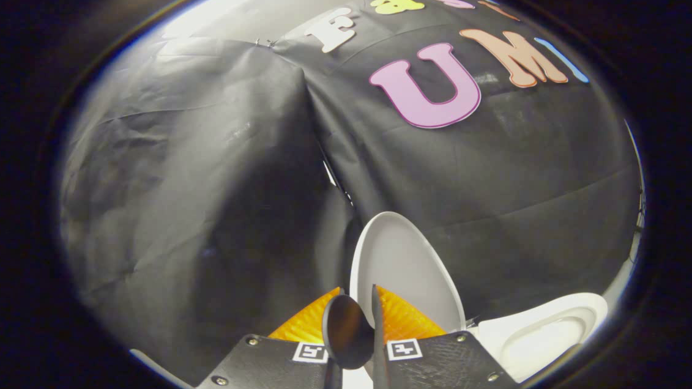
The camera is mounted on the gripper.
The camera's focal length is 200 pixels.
[request] Work out whether the spot at pixel <269, 238> or the spot at pixel <420, 136> is the more distant one.
[reply] the spot at pixel <420, 136>
[request] Tell me the distance from the camera to the spot at pixel <191, 177>.
[reply] 0.358 m
[request] distance camera the spot at pixel <386, 128>
[reply] 0.646 m
[request] Depth check: is the spot at pixel <390, 192> in front of the spot at pixel <258, 142> from the camera's point of view? Return a boolean.
[reply] false
[request] How much distance separates the camera from the spot at pixel <509, 177>?
[reply] 0.433 m
[request] Estimate, in the real 3D scene, the distance from the spot at pixel <420, 136> to the spot at pixel <390, 192>.
[reply] 0.239 m
